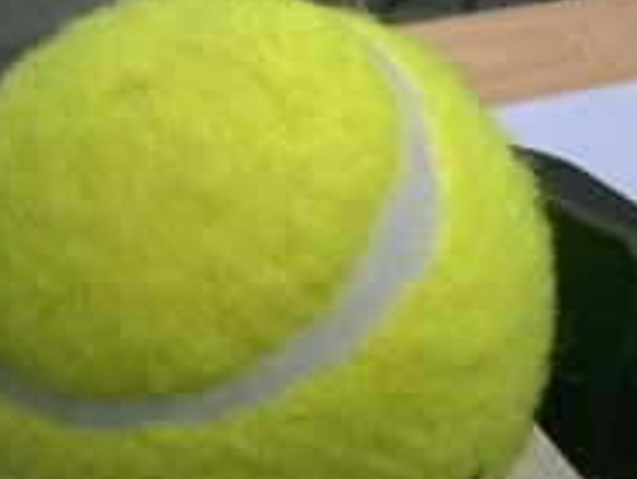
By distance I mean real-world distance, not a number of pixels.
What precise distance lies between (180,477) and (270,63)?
1.44 inches

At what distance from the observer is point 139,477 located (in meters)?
0.062

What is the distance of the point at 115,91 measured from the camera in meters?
0.064

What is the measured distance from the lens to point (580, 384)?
95mm

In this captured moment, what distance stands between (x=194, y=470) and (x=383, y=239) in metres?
0.025

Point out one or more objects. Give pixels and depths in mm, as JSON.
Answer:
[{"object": "ball", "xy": [232, 298], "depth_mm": 60}]

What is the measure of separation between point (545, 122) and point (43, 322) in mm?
404

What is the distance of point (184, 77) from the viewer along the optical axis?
6.4cm

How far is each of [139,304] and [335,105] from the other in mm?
24

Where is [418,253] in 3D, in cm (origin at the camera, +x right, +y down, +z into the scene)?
(0.8, 0.1, 6.5)

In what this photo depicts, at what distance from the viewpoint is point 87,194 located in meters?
0.061

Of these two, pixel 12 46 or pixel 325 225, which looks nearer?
pixel 325 225

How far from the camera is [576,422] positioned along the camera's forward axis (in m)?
0.096

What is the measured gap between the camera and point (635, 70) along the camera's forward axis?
1.701 feet

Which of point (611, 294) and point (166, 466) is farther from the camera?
point (611, 294)

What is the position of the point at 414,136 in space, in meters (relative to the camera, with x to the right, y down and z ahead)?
(0.008, -0.009, 0.070)

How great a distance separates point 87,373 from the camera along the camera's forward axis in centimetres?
6.1
